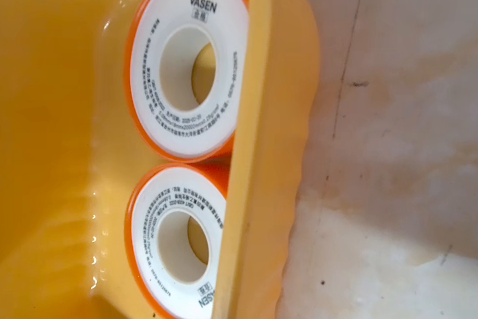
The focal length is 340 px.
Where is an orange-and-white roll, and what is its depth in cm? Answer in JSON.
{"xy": [179, 199], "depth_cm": 15.2}
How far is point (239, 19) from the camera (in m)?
0.13
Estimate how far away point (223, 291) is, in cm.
9.3
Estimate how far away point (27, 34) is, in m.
0.17
